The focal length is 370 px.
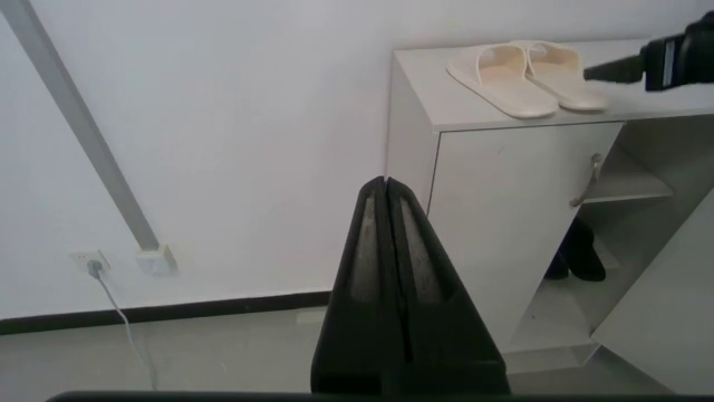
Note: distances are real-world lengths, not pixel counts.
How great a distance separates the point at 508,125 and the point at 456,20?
30.2cm

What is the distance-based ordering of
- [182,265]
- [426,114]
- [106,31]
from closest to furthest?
[426,114] < [106,31] < [182,265]

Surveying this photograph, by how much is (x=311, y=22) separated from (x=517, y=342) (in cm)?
83.9

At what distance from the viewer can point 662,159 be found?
670 mm

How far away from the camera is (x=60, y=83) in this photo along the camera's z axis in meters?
0.594

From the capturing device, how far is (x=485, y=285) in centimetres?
64.9

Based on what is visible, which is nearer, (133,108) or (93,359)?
(133,108)

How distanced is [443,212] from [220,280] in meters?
0.675

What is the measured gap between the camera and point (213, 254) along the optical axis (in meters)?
0.881

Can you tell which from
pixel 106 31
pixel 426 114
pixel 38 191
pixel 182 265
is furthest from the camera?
pixel 182 265

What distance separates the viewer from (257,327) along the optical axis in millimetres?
1003

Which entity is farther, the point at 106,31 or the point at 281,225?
the point at 281,225

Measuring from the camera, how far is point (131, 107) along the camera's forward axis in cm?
63.9

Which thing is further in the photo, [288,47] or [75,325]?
[75,325]

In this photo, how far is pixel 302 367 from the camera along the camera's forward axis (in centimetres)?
92.5

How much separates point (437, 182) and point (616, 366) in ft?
3.054

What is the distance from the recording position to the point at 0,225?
0.751 meters

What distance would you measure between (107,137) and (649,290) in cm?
108.4

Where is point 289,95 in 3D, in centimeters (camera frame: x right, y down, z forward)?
(-12.2, -19.8, 66.4)

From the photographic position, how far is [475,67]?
1.577 feet

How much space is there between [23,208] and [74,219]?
0.286 ft

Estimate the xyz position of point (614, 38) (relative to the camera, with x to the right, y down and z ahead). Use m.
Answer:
(0.494, -0.316, 0.689)

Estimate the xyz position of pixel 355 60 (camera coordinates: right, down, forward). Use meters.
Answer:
(-0.001, -0.253, 0.643)
